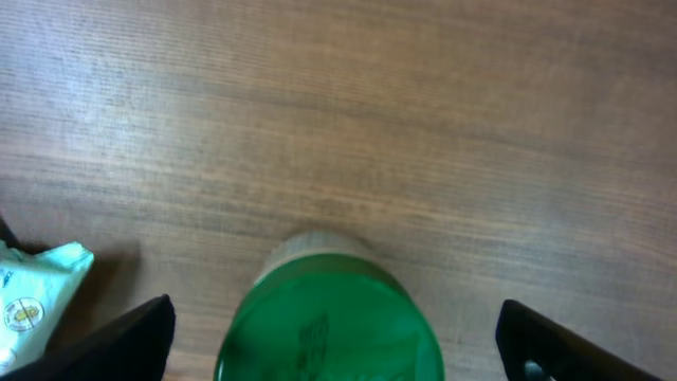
### How big is the sideways gap from the hand to the packet @ [40, 278], and which way?
Left: 12.1 cm

### The packet @ [40, 278]: how far in front of the fingers, along the direction the hand points?
3.9 cm

